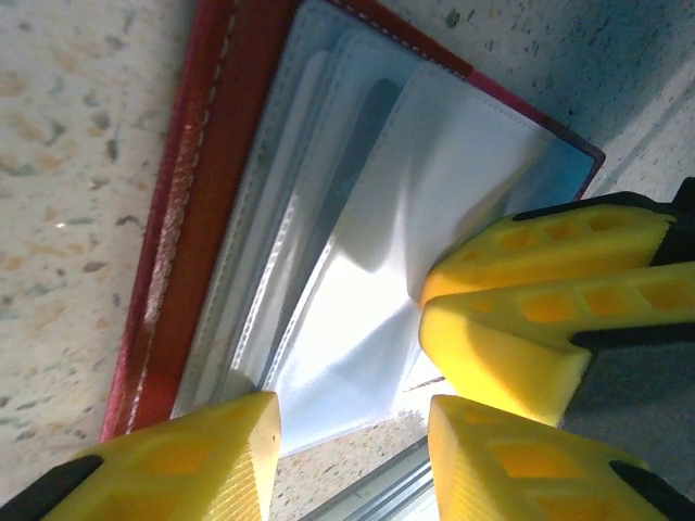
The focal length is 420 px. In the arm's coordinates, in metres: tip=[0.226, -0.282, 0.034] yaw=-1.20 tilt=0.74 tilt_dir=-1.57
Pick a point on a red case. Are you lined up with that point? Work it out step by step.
Red case: at (225, 84)
Going straight down, the gripper lands at: (302, 358)
Gap right in the picture: about -0.005 m
Gap up in the picture: about 0.066 m
Picture right, in the arm's axes = (cos(yaw), sin(yaw)) = (cos(-1.20), sin(-1.20)) = (0.362, -0.932)
Picture up, in the arm's axes = (-sin(yaw), cos(yaw)) = (0.932, 0.362)
Move = gap right * picture right + gap up * picture up = -0.005 * (0.362, -0.932) + 0.066 * (0.932, 0.362) = (0.060, 0.029) m
Goal = tip + move = (0.226, -0.282) + (0.060, 0.029) = (0.286, -0.253) m
Length of the move = sqrt(0.060^2 + 0.029^2) = 0.067 m
Lined up (within 0.02 m)? 0.067 >= 0.02, so no
